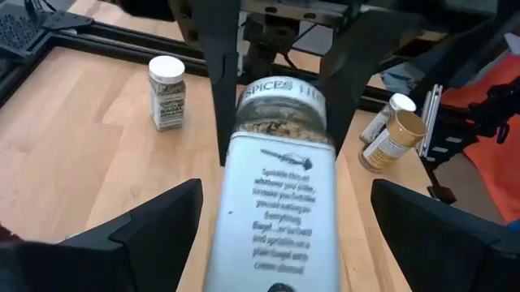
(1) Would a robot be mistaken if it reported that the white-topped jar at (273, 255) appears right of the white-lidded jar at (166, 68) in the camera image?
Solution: no
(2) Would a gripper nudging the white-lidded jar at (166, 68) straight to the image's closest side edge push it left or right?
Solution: left
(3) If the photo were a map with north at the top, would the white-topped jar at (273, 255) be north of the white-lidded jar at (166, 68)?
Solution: no
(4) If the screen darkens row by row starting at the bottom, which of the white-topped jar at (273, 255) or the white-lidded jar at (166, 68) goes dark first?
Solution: the white-topped jar
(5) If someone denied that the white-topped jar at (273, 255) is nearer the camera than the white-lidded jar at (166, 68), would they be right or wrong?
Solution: wrong
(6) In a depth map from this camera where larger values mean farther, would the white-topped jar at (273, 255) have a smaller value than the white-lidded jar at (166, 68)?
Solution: yes
